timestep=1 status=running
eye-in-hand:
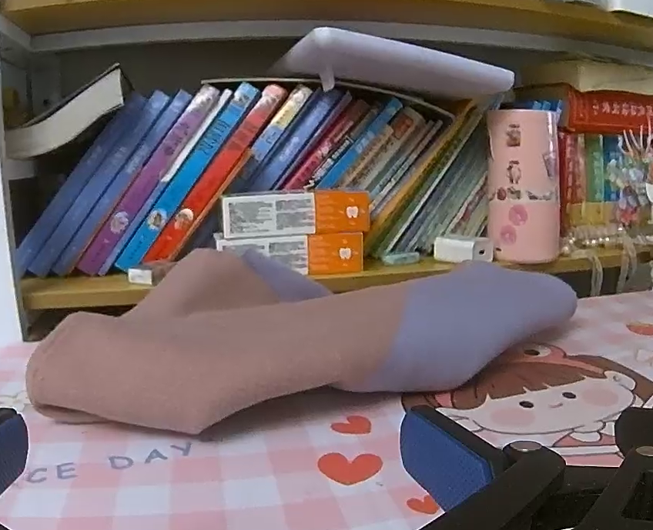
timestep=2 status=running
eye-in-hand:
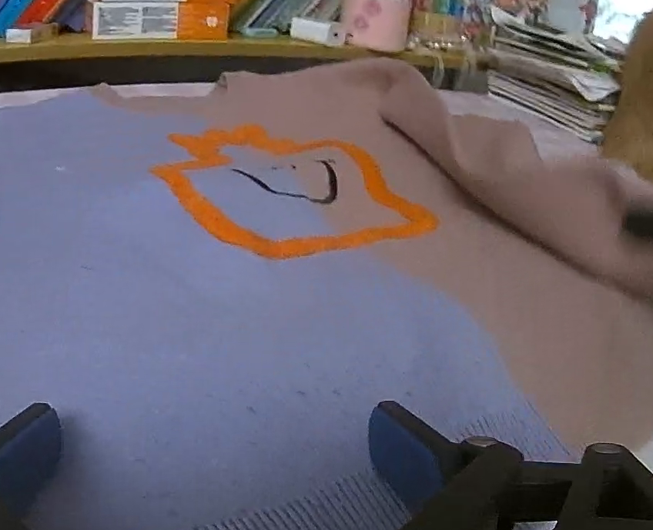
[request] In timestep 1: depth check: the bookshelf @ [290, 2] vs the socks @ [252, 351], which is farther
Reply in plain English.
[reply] The bookshelf lies farther out.
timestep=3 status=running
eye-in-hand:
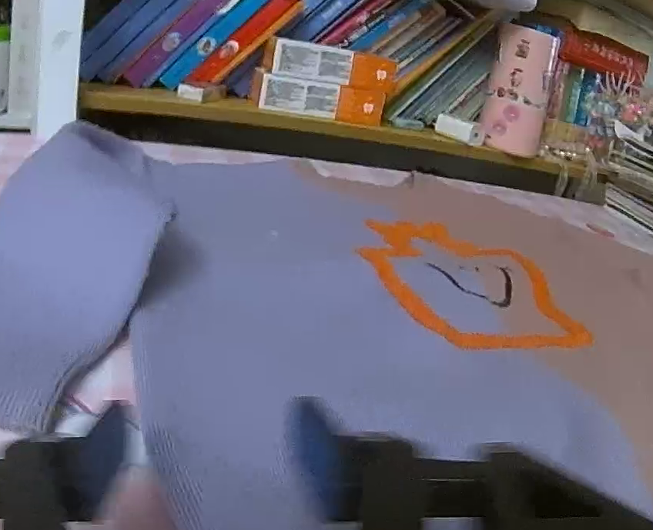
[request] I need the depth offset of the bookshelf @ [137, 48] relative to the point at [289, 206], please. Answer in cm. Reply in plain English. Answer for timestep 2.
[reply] Something like 22.6cm.
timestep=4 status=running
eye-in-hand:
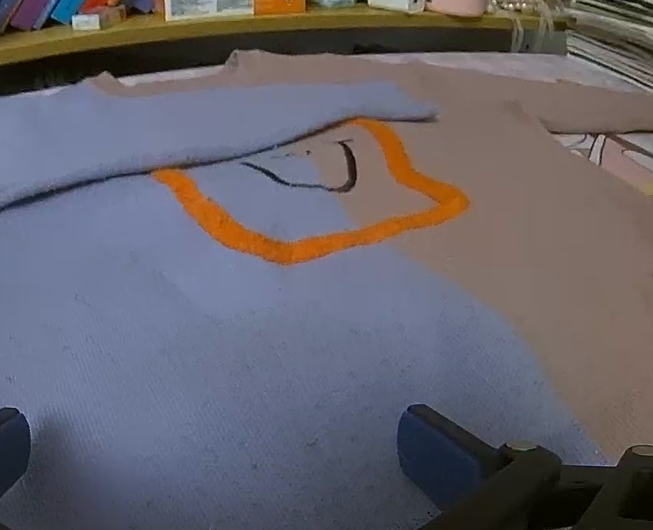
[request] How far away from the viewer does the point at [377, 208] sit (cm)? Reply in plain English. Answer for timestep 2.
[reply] I'd say 31.3cm.
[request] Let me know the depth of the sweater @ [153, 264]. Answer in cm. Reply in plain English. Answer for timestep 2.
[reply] I'd say 22.3cm.
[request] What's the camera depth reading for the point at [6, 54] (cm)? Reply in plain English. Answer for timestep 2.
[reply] I'd say 45.7cm.
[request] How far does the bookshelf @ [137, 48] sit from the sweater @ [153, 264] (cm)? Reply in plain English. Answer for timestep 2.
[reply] 38.6cm or so.
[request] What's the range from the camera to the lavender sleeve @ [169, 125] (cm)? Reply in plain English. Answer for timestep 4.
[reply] It's about 31.8cm away.
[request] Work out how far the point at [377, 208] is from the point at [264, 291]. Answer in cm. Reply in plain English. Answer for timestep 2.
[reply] Around 11.3cm.
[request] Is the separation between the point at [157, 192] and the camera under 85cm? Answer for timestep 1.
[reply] Yep.
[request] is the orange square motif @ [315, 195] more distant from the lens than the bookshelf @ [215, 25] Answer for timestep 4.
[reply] Nope.
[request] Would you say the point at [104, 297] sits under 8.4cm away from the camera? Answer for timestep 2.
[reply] Nope.
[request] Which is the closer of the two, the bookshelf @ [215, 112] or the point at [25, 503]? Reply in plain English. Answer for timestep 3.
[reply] The closer one is the point at [25, 503].
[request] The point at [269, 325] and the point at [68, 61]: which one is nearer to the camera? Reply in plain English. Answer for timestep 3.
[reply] The point at [269, 325], by the look of it.
